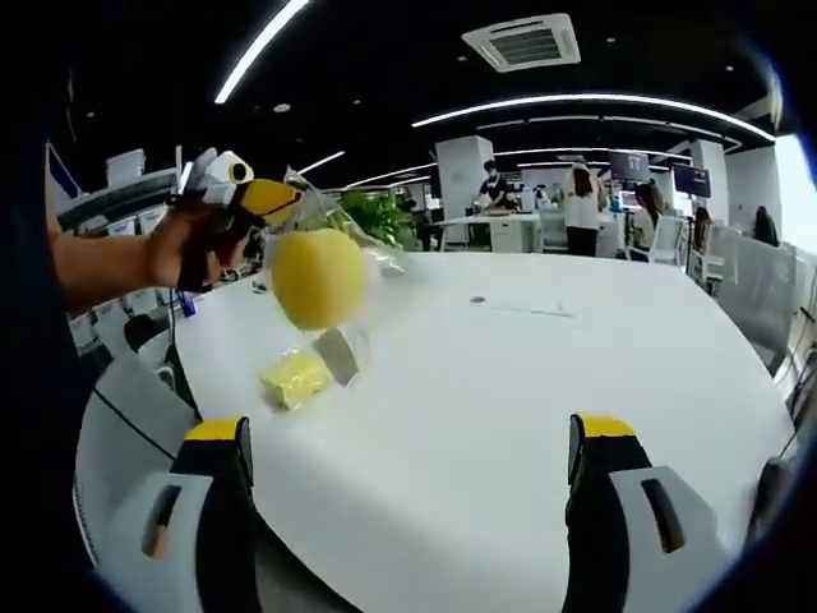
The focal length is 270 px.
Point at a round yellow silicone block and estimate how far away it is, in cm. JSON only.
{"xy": [318, 276], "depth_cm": 16.2}
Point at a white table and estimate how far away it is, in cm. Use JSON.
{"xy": [536, 383], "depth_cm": 32.1}
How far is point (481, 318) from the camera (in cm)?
54.0
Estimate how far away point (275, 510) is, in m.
0.180
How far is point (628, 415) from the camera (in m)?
0.218
